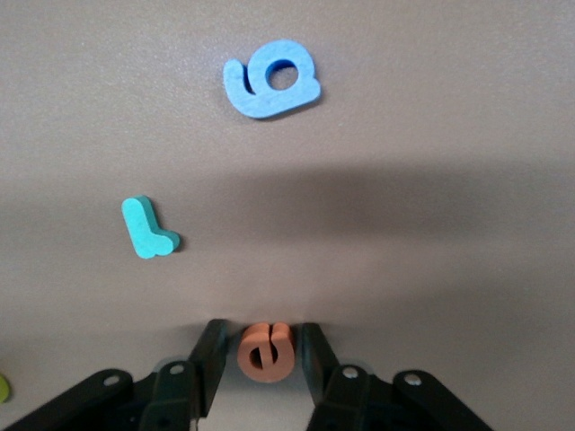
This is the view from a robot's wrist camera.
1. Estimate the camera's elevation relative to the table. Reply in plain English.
It's 13.9 centimeters up.
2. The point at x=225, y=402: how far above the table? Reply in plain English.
Its height is 0.0 centimeters.
